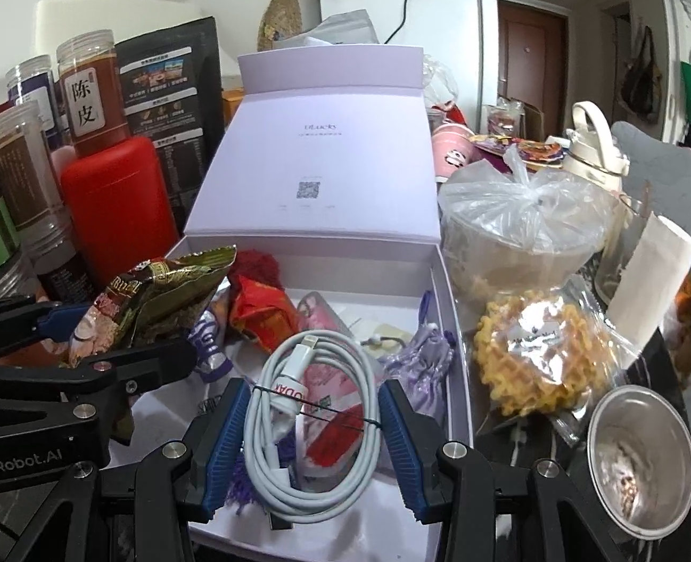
Query: how far apart the packet @ column 151, row 303 and the wrapped waffle @ column 540, row 362
Result: 21.1 cm
Query: Looking at this photo, is the lilac pouch @ column 420, row 362 or the bagged bowl @ column 524, row 234 farther from where the picture was taken?
Result: the bagged bowl
Query: Looking at this photo, is the packet @ column 151, row 303 or the open white box @ column 450, row 341 farther from where the picture was taken?
Result: the open white box
Query: Compute the depth difference, the red wrapper @ column 263, row 314 minus the surface at column 125, row 490.
Result: 14.9 cm
Query: If you measured straight from the open white box @ column 450, row 341 to the bagged bowl @ column 524, row 234 with a ruler, what would you get?
Result: 9.8 cm
Query: Which sits further from the lens, the wrapped waffle @ column 540, row 362 or the surface at column 439, row 451?
Result: the wrapped waffle @ column 540, row 362
Query: depth of the surface at column 365, row 209
Result: 26.3 cm
